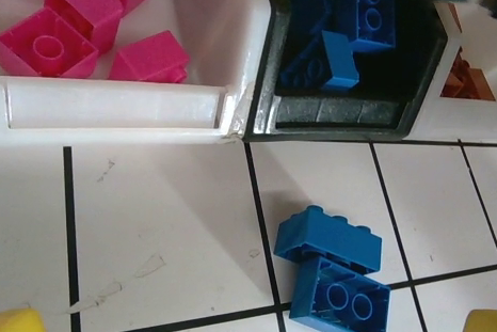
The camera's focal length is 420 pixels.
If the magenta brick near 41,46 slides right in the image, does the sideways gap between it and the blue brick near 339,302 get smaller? yes
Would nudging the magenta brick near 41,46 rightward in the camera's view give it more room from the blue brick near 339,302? no
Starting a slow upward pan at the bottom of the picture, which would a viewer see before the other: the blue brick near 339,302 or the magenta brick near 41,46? the blue brick
